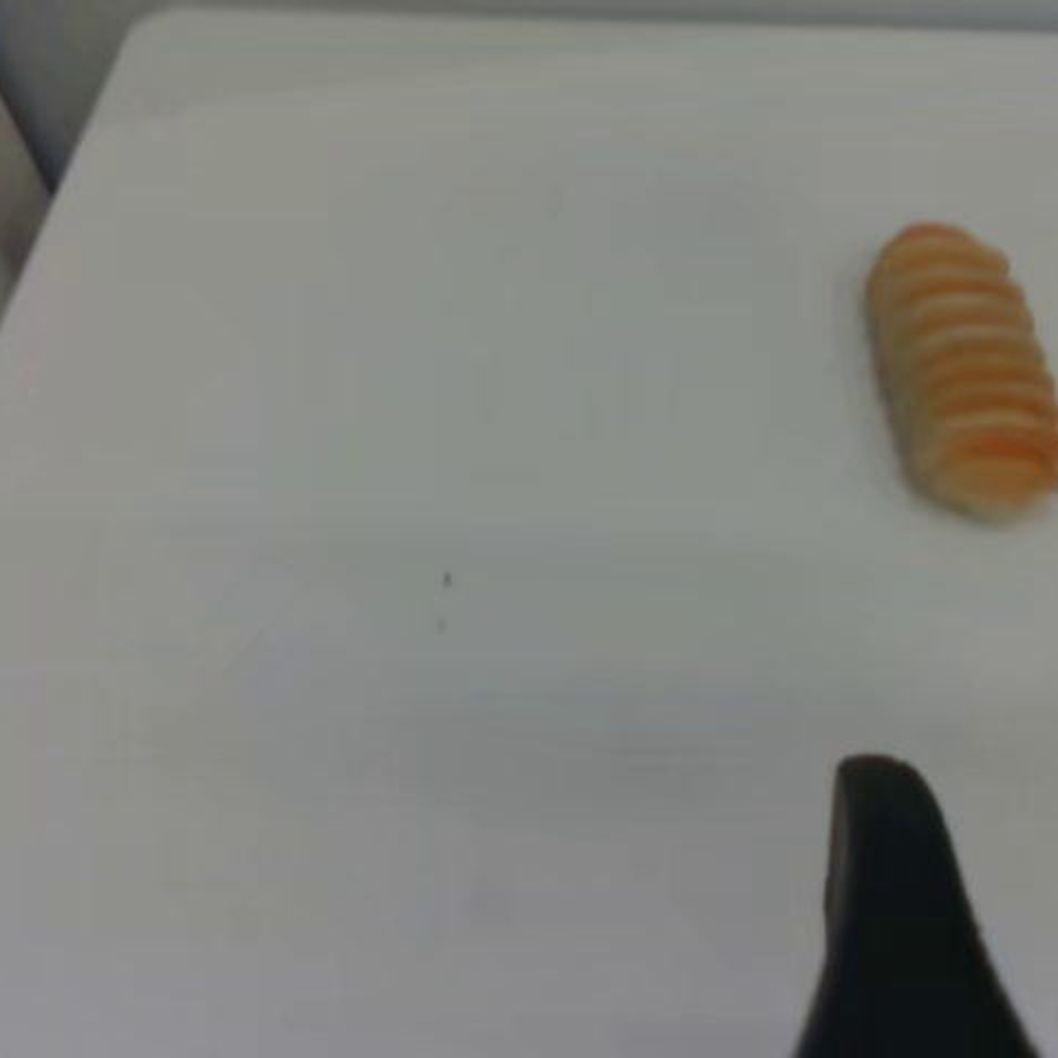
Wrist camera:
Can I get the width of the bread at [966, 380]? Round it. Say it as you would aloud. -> Seven centimetres
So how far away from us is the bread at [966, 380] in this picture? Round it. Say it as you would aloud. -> Fifty-four centimetres
